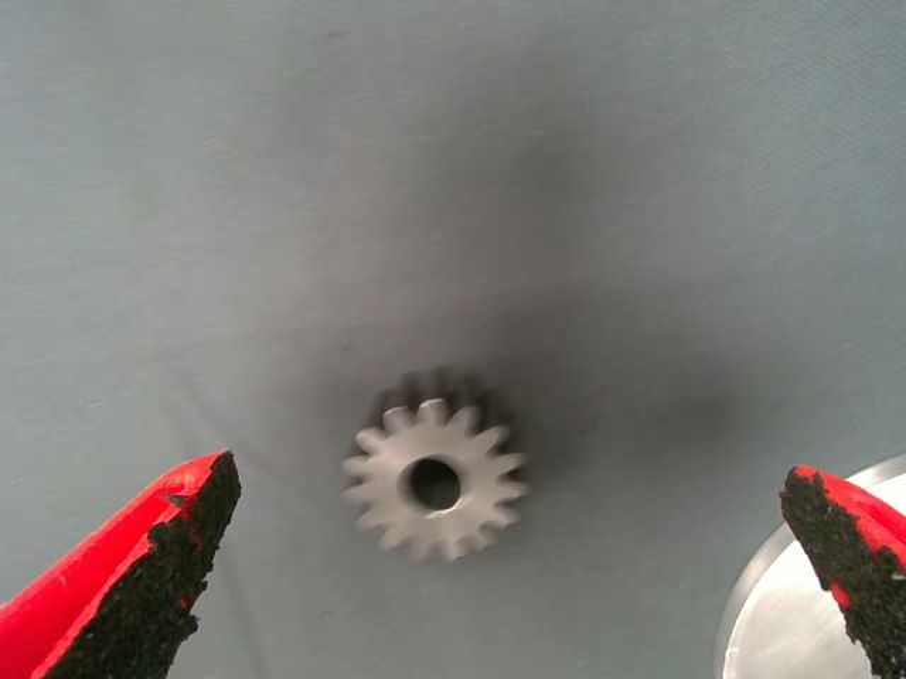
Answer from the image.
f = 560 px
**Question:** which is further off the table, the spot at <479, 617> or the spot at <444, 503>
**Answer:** the spot at <444, 503>

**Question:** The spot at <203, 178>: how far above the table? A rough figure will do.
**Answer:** 0 cm

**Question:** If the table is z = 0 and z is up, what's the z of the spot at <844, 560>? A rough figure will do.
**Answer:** 7 cm

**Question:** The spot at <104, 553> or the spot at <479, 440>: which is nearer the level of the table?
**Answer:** the spot at <479, 440>

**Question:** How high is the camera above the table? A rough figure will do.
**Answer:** 14 cm

